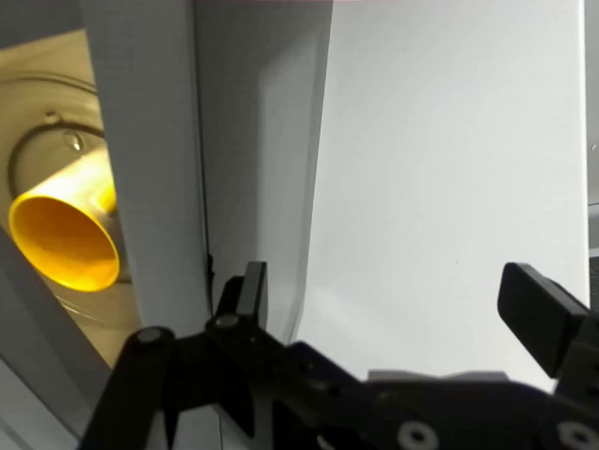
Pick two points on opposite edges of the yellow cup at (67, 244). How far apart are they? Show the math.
Physical size ≈ 8.7 cm
Endpoints: (56, 172), (74, 289)
Apparent size = sqrt((74 - 56)^2 + (289 - 172)^2) = 118 px
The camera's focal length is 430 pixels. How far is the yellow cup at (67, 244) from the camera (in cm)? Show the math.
Distance from the camera = focal length * physical size / apparent size = 430 * 8.7 / 118 = 31.7 cm
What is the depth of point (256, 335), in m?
0.107
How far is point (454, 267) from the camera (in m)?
0.415
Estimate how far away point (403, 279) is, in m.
0.435
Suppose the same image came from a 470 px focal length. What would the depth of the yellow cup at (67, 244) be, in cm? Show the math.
Distance from the camera = focal length * physical size / apparent size = 470 * 8.7 / 118 = 34.7 cm
